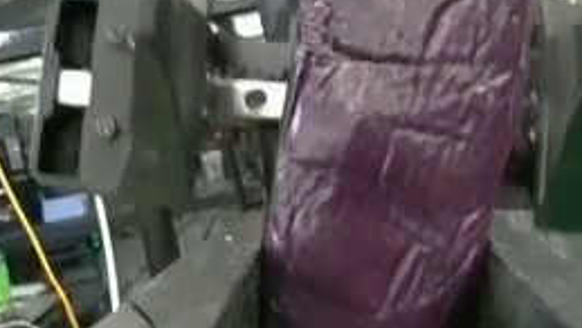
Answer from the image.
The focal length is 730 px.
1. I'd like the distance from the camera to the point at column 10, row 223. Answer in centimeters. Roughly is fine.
Looks like 311 cm.
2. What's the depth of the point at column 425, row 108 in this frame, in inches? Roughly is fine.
The point at column 425, row 108 sits about 3 in away.
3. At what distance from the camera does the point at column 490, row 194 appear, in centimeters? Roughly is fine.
9 cm or so.
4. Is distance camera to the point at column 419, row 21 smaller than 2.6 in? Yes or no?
no
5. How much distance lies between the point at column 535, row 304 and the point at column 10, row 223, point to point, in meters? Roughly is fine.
It comes to 3.27 m.
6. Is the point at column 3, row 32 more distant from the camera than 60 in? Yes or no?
yes
